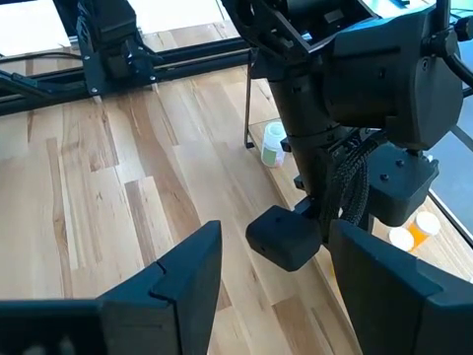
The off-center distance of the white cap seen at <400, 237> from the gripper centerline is 15 cm to the right.
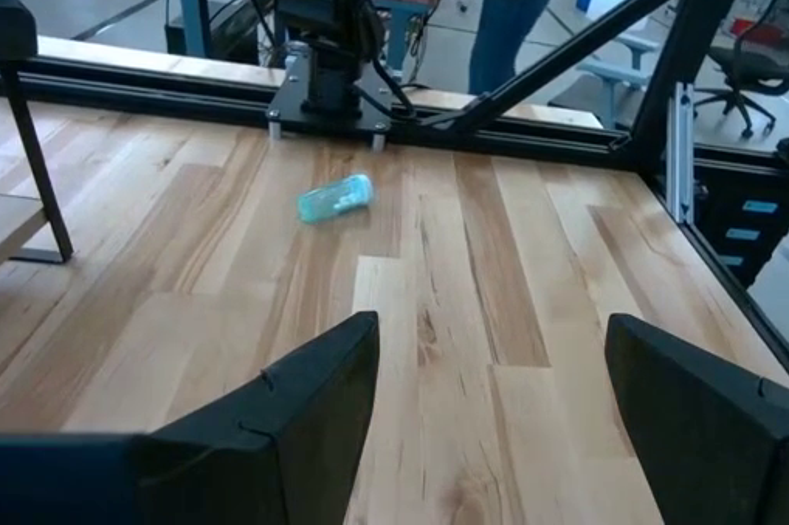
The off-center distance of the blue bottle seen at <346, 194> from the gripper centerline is 10 cm to the left.
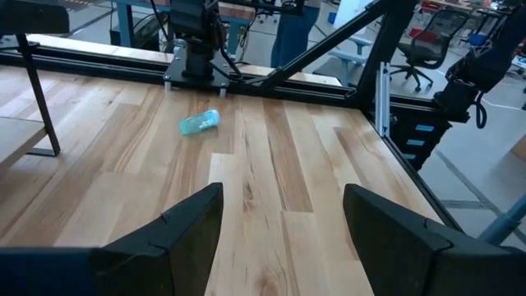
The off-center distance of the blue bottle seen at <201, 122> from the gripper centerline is 11 cm to the left.
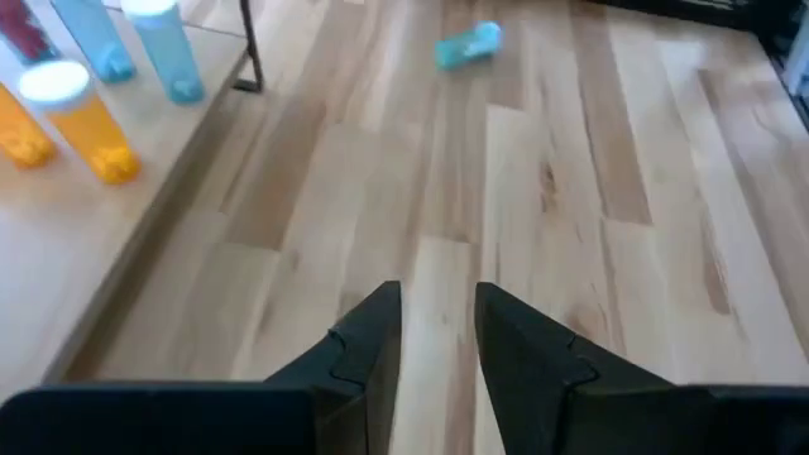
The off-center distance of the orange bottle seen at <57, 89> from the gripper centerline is 16 cm to the left.
